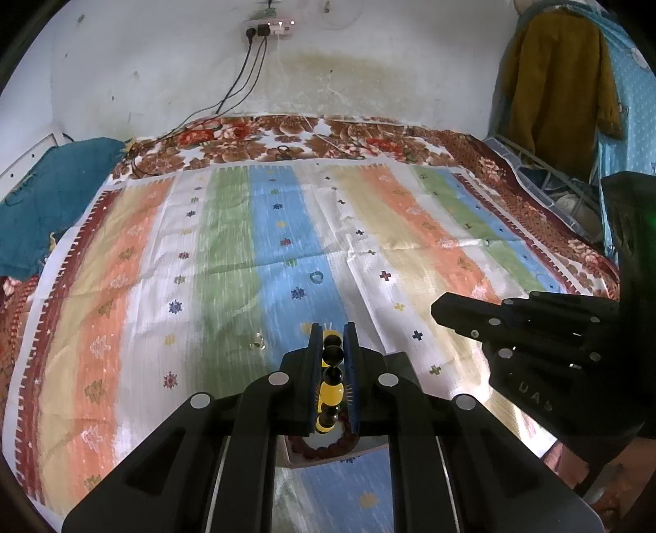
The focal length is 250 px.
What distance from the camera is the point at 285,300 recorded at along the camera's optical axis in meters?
0.36

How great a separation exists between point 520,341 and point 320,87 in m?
1.01

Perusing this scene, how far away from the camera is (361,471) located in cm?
20.1

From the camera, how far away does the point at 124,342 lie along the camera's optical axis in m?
0.25

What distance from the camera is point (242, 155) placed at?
683 mm

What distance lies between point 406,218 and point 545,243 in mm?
545

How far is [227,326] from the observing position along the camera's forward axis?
31.3 centimetres

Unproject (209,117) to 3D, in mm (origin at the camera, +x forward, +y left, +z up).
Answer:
(731, 460, 574)

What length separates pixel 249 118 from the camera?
78.0 cm

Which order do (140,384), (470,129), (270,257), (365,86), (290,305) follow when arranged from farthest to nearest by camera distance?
(470,129) > (365,86) > (270,257) > (290,305) > (140,384)

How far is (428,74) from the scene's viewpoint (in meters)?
0.80

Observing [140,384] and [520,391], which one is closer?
[520,391]

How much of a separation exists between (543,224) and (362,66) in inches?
36.59

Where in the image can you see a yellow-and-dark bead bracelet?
(330, 377)

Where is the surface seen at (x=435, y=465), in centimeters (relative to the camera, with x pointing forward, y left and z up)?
(4.0, -2.3, -4.3)

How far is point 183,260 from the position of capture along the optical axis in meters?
0.38

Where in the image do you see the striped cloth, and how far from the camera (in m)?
[230, 254], 0.405 m

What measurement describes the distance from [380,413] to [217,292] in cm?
33.8

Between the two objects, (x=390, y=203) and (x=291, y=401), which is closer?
(x=291, y=401)
